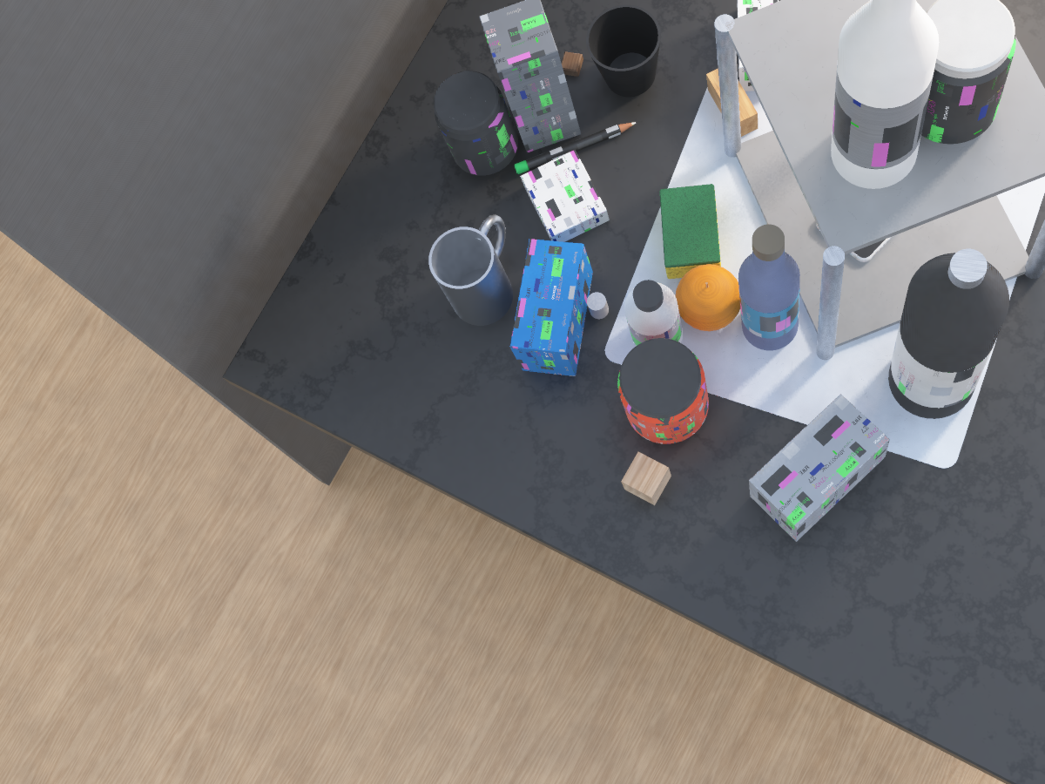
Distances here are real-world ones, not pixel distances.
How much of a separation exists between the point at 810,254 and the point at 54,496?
4.418 feet

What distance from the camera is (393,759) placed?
6.884 ft

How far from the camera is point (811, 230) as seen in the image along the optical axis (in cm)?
155.8

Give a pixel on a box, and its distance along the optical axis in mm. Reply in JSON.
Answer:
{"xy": [819, 467], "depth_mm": 1416}

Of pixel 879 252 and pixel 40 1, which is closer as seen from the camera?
pixel 40 1

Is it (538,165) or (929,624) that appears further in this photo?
(538,165)

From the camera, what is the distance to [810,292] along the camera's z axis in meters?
1.537

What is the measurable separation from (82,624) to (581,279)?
3.737 ft

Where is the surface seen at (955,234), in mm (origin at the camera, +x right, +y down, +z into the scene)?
(460, -167, 1529)

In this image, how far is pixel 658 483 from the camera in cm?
147.6

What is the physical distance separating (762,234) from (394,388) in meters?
0.473

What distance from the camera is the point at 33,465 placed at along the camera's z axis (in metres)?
2.337

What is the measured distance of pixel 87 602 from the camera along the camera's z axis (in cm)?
225.1

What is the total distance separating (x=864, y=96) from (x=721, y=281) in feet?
1.267

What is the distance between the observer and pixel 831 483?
140.9 centimetres

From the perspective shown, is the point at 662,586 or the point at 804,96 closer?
the point at 804,96

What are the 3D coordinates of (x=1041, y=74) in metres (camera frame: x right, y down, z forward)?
(0.569, -0.348, 1.576)

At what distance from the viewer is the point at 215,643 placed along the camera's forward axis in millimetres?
2196
